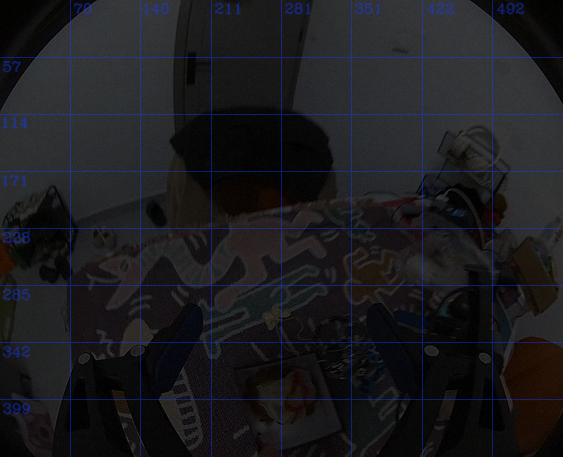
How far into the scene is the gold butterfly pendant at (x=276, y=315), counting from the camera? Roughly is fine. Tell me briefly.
Approximately 32 cm.
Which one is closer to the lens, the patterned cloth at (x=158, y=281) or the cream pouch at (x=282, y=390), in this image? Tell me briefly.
The cream pouch is closer to the camera.
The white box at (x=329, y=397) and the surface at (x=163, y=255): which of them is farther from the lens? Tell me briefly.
The surface at (x=163, y=255), I'd say.
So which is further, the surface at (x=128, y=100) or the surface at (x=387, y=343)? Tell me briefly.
Looks like the surface at (x=128, y=100).
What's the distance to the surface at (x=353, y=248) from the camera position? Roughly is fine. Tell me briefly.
Roughly 44 cm.
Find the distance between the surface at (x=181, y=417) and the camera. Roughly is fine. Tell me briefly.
Around 19 cm.
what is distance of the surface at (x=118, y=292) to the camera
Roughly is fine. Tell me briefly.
It's roughly 29 cm from the lens.
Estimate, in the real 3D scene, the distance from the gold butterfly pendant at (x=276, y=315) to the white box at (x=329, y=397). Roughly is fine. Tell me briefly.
Looks like 15 cm.
